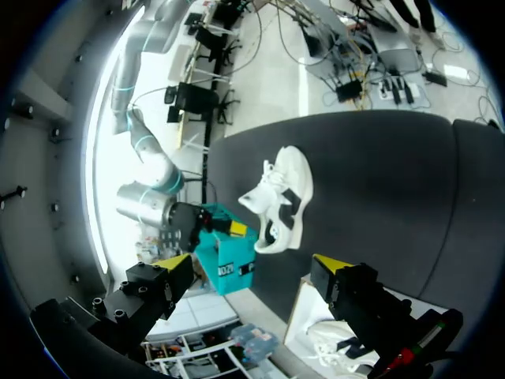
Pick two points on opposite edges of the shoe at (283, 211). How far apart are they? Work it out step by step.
Actual size: about 25.7 cm
Edge pixels: (266, 160), (296, 248)
Size in pixels = sqrt((296 - 266)^2 + (248 - 160)^2) = 93 px
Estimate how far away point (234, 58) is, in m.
2.36
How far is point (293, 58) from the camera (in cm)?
124.7
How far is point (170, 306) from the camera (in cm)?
7.3
